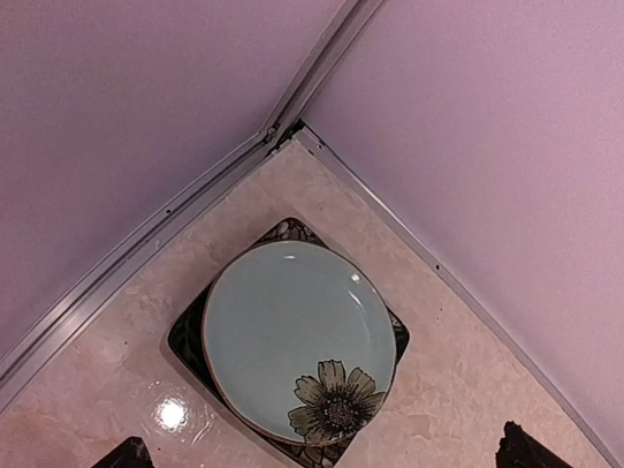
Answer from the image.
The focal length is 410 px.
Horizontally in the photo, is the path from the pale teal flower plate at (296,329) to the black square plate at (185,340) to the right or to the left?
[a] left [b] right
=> a
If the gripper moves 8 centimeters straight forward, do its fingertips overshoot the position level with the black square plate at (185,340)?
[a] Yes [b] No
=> b
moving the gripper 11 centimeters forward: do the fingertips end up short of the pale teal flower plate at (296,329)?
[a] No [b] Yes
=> b
